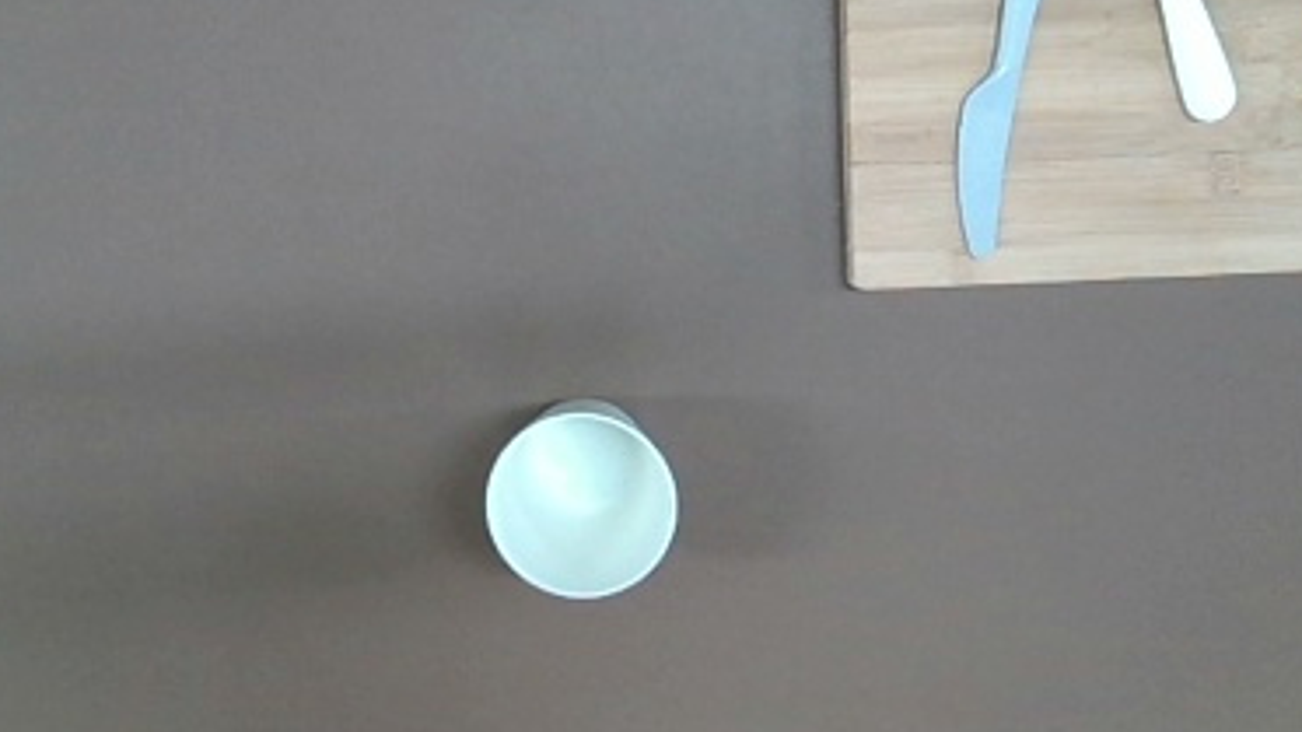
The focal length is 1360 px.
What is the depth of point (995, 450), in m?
0.63
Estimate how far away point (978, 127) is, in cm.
59.4
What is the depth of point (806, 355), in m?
0.62
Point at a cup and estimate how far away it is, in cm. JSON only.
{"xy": [579, 502], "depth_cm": 59.6}
